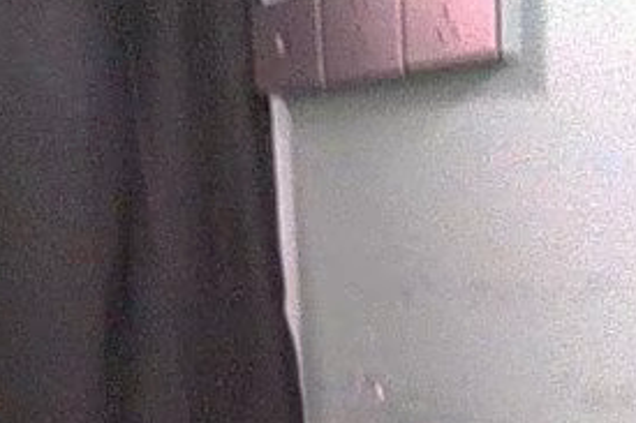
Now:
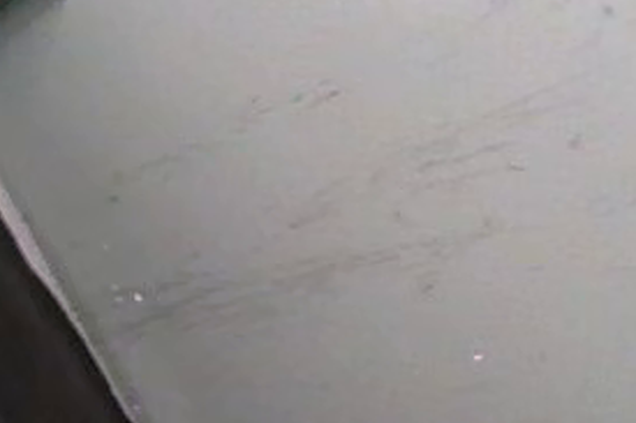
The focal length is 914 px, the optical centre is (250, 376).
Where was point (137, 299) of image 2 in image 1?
[377, 392]
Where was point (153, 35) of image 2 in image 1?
[535, 173]
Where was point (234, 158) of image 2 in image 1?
[557, 316]
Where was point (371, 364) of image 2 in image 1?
out of view
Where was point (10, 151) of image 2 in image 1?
[320, 205]
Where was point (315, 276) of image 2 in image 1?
out of view
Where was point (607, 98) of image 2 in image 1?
out of view
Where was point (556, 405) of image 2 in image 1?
out of view
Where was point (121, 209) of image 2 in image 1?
[407, 306]
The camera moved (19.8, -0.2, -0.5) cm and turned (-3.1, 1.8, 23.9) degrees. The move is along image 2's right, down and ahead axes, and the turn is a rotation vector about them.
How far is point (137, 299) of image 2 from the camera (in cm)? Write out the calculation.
Same point in image 1: (377, 392)
Lens distortion: small
With the camera's turn undone = (377, 392) rotated by (3.1, -1.8, -23.9) degrees = (334, 297)
Disparity in x = 334 - 137 = 197 px
Pixels from centre = 334 - 250 = 84 px
Depth = (focal length * move right - pixels from centre * move ahead) / disparity = (914 * 19.8 - 84 * (-0.5)) / 197 = (18097.2 - (-42)) / 197 = 18139.2 / 197 = 92.1 cm
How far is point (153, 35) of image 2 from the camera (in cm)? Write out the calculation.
Same point in image 1: (535, 173)
Lens distortion: small
With the camera's turn undone = (535, 173) rotated by (3.1, -1.8, -23.9) degrees = (392, 30)
Disparity in x = 392 - 153 = 239 px
Pixels from centre = 392 - 250 = 142 px
Depth = (focal length * move right - pixels from centre * move ahead) / disparity = (914 * 19.8 - 142 * (-0.5)) / 239 = (18097.2 - (-71)) / 239 = 18168.2 / 239 = 76.0 cm
